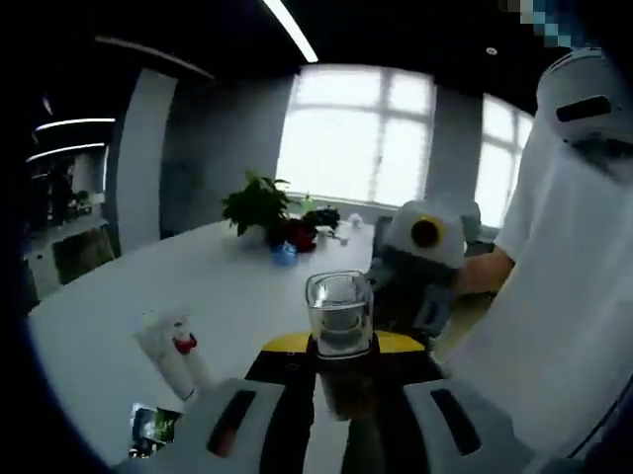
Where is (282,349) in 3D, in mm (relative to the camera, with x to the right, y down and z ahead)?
(-26, 50, 88)

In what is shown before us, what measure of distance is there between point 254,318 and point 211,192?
2.580 m

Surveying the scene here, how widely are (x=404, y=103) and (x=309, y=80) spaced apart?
1157 millimetres

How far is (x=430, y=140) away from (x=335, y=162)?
1077mm

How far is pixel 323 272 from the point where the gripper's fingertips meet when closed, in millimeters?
732

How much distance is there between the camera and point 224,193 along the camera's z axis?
2410 millimetres

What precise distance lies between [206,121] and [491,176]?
148.26 inches

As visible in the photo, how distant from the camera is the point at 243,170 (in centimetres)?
231.2

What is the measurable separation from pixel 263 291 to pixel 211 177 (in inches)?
98.00

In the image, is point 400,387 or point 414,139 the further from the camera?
point 414,139

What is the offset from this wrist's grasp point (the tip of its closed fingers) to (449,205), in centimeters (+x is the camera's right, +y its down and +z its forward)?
(10.7, -8.5, 4.7)

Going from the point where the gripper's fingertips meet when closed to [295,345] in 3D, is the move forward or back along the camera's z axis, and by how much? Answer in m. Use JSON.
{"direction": "back", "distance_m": 0.031}

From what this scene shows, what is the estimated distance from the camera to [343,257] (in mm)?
1043

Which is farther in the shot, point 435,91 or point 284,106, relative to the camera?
point 284,106

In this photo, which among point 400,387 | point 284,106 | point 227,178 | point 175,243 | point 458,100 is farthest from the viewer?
point 227,178

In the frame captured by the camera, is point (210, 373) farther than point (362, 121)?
No

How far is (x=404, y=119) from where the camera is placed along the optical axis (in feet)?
6.314

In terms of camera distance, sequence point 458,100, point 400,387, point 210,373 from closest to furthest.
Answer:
1. point 400,387
2. point 210,373
3. point 458,100

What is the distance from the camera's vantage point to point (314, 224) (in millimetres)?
1341

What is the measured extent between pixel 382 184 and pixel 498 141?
1.595 metres

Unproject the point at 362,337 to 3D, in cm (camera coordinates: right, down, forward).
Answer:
(1.3, 4.6, 9.5)

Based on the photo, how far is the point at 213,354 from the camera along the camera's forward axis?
359mm

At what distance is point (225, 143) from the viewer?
7.330ft

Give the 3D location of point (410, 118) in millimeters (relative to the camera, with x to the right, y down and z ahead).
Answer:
(818, -1378, 1902)

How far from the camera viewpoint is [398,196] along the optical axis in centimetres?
218.6

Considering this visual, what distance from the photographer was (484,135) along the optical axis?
5.613ft

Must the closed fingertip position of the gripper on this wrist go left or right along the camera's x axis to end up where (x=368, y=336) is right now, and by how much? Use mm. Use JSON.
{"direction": "right", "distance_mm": 18}
